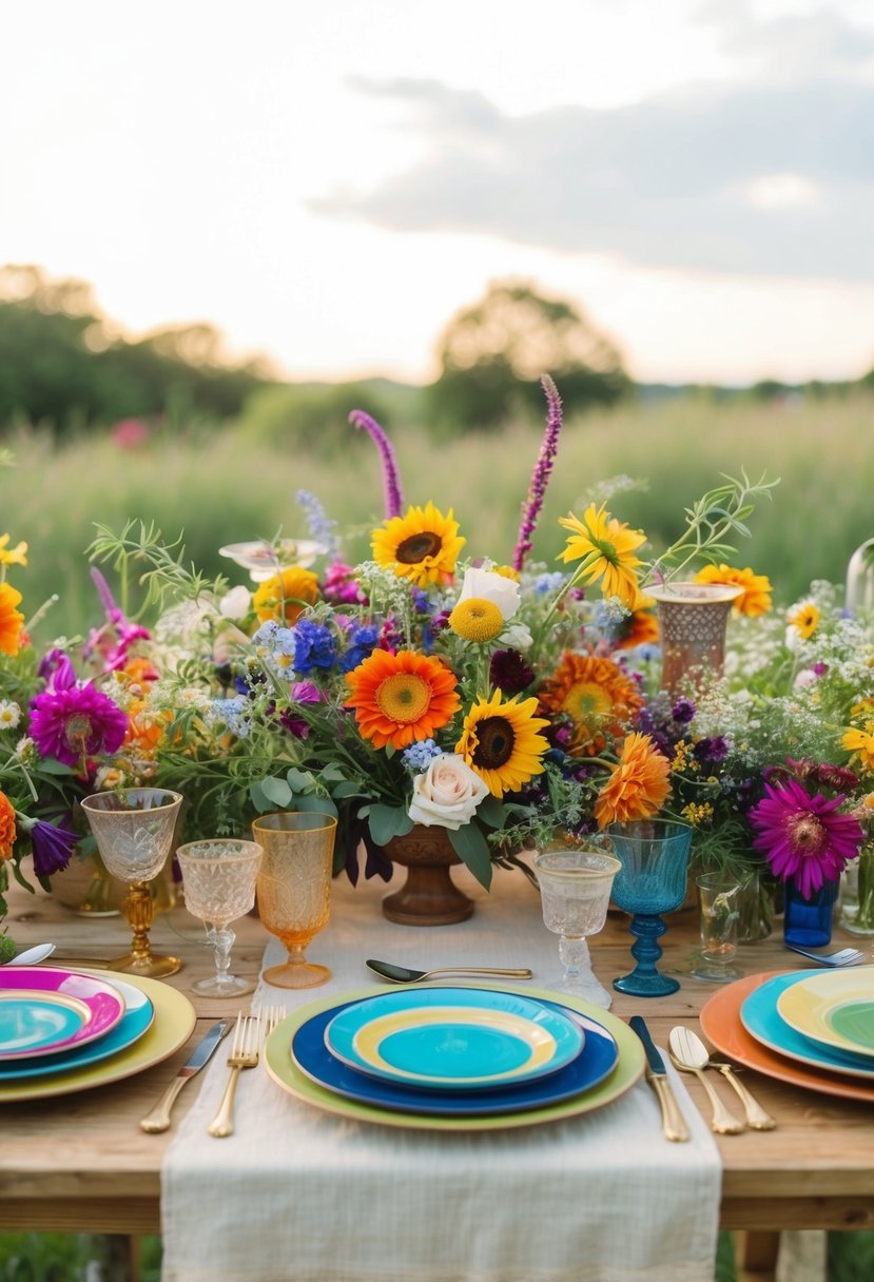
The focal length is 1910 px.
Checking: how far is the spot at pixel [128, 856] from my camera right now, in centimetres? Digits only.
185.8

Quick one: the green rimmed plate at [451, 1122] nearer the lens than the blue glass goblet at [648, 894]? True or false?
true

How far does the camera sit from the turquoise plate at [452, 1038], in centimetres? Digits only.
165.0

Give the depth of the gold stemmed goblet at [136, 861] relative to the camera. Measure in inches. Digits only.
73.3

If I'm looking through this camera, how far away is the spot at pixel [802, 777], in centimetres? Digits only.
196.7

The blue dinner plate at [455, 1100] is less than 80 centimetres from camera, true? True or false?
false

